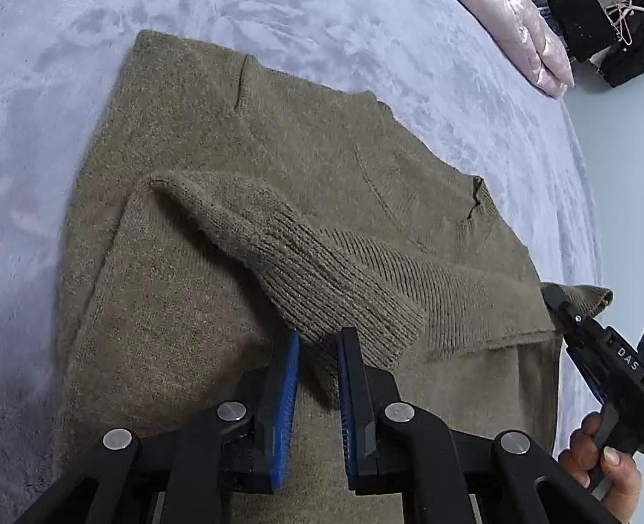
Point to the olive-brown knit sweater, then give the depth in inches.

(172, 314), 5 in

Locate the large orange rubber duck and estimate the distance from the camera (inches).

Not visible

